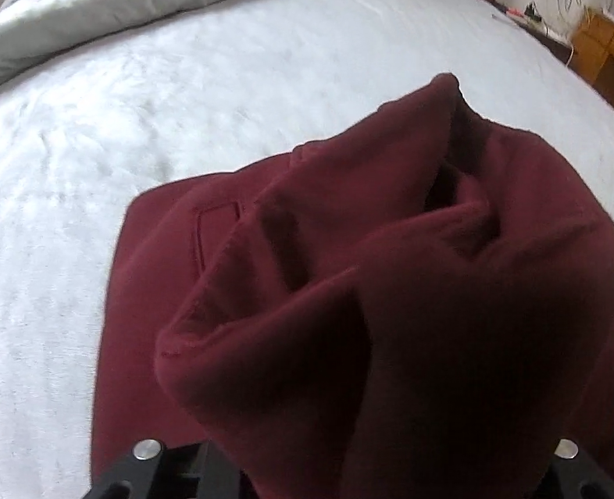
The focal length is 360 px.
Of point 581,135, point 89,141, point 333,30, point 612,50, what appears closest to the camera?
point 89,141

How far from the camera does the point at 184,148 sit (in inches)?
12.54

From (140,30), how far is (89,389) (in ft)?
2.225

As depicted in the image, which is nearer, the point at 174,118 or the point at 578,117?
the point at 174,118

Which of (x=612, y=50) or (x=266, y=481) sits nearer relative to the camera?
(x=266, y=481)

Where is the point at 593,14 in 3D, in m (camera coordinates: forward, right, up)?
(1.400, 1.768, 1.597)

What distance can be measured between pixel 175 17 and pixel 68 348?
724 millimetres

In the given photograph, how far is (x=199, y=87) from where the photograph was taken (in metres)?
0.413

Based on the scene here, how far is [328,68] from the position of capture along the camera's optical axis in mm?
486

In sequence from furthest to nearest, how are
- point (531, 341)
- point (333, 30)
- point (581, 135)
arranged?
point (333, 30) > point (581, 135) > point (531, 341)

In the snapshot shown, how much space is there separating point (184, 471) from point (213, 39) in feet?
2.108

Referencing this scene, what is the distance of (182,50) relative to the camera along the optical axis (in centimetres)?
50.1

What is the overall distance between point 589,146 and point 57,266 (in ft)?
2.284

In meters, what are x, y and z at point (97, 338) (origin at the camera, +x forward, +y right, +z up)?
(0.195, -0.134, -0.053)

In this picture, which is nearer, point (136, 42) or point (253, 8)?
point (136, 42)

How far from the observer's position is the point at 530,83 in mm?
586

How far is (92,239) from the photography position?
0.778 feet

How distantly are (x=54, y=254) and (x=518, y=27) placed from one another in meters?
1.630

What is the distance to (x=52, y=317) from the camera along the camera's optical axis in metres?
0.196

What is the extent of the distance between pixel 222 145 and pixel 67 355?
0.227 m

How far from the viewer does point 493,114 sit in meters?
0.448

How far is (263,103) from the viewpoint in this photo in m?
0.395

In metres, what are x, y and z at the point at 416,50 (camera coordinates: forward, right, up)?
(0.597, 0.197, 0.386)
